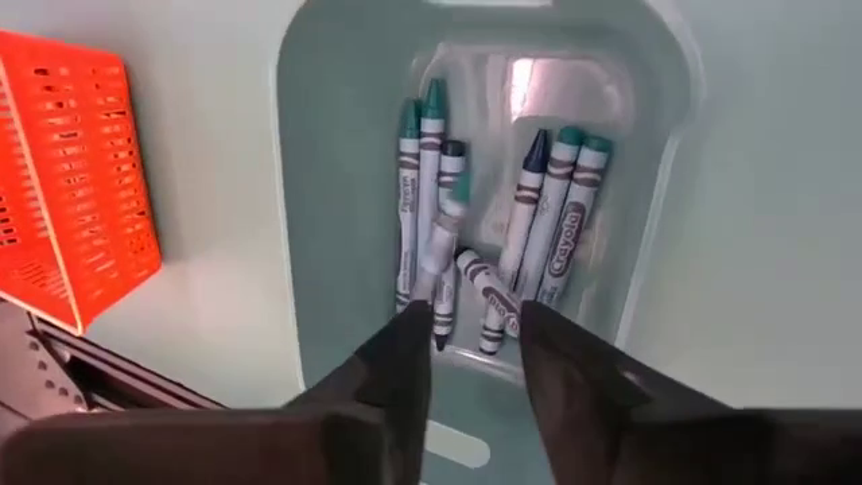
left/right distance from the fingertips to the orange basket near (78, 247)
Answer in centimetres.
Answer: Just about 18.6 cm left.
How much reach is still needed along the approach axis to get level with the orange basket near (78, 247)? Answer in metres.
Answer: Approx. 0.103 m.
